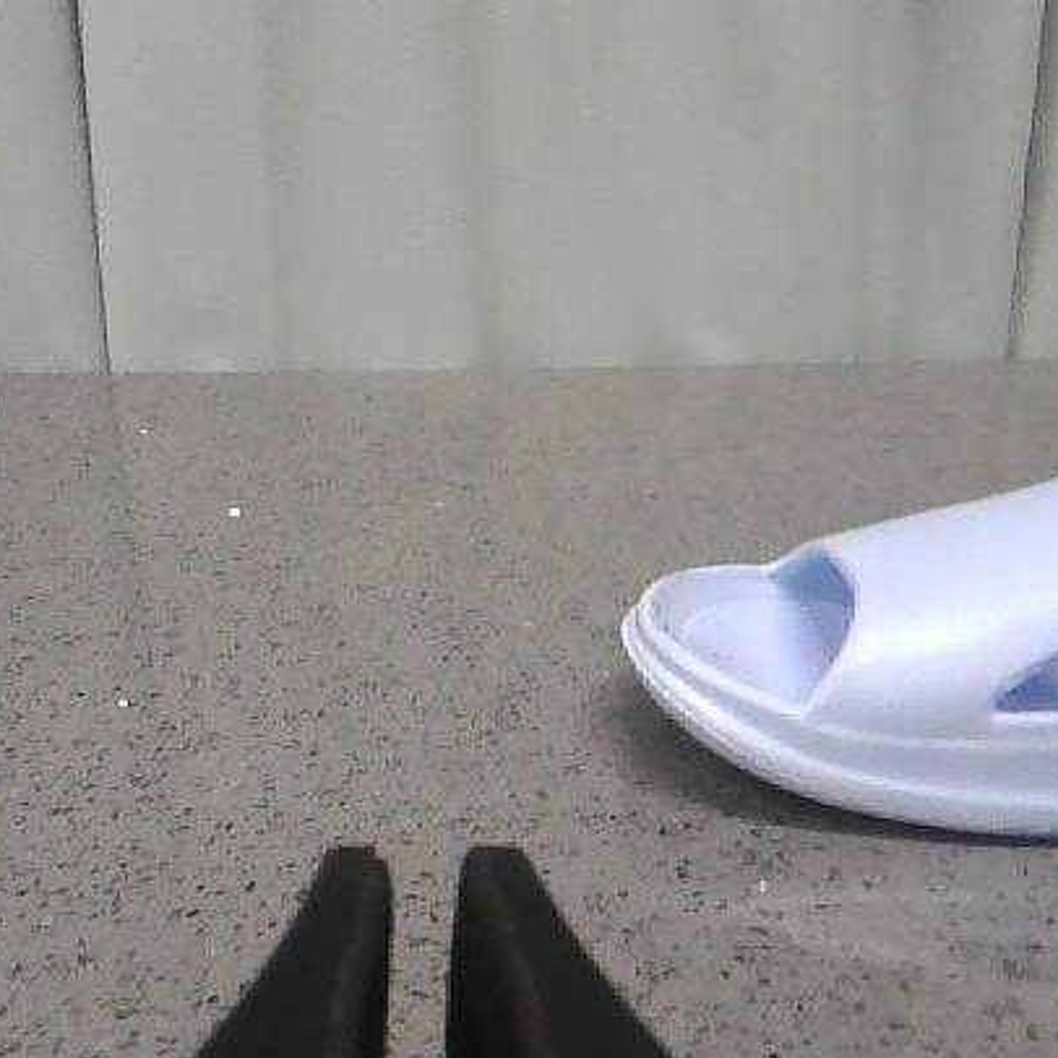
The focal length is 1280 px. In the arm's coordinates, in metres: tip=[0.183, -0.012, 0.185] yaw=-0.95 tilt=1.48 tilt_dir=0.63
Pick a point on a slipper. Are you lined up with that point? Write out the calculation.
Slipper: pixel (1025, 663)
Where the gripper would land, going straight down: below the image
Gap right in the image ≈ 0.124 m
Gap up in the image ≈ 0.139 m
Image right, in the arm's axes = (cos(yaw), sin(yaw)) = (cos(-0.95), sin(-0.95)) = (0.582, -0.813)
Image up, in the arm's axes = (-sin(yaw), cos(yaw)) = (0.813, 0.582)
Move = gap right × image right + gap up × image up = 0.124 × (0.582, -0.813) + 0.139 × (0.813, 0.582) = (0.185, -0.020) m
New position = tip + move = (0.183, -0.012) + (0.185, -0.020) = (0.368, -0.032) m
Length of the move = √(0.185² + (-0.020)²) = 0.186 m
Lined up (within 0.02 m)? 0.186 ≥ 0.02, so no
